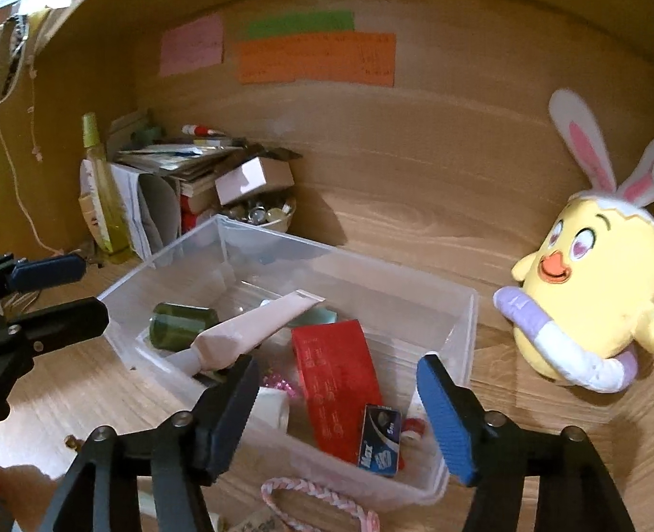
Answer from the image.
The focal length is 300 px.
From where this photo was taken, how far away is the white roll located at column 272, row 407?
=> The camera is 16.1 cm from the white roll located at column 272, row 407.
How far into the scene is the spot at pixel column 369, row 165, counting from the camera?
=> About 33.1 cm.
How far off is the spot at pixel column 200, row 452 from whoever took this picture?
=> The camera is 5.8 cm from the spot at pixel column 200, row 452.
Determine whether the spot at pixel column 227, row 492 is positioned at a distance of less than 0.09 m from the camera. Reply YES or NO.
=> NO
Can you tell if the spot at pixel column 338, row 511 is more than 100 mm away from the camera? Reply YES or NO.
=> YES
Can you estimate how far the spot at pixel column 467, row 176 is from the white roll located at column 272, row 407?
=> That's roughly 29.1 cm.
